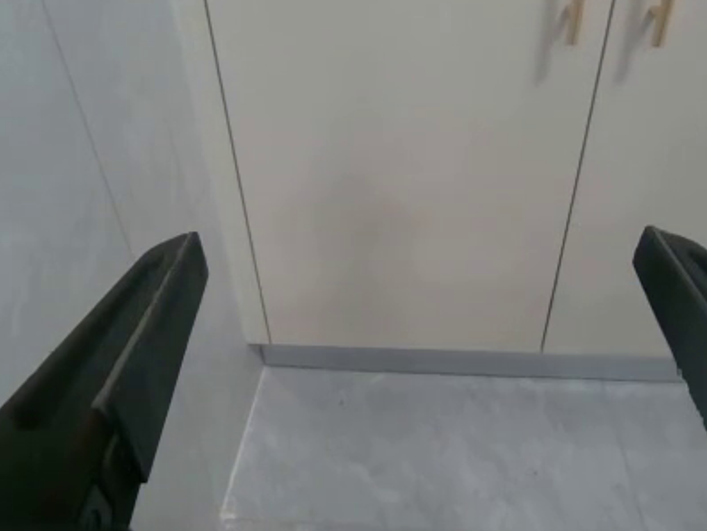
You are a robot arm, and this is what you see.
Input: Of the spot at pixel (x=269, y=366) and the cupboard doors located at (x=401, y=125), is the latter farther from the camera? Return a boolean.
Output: false
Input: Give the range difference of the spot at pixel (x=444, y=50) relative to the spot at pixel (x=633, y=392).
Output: roughly -30.8 cm
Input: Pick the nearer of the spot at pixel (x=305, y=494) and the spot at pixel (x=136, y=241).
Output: the spot at pixel (x=136, y=241)
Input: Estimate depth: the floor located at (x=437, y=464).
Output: roughly 78.3 cm
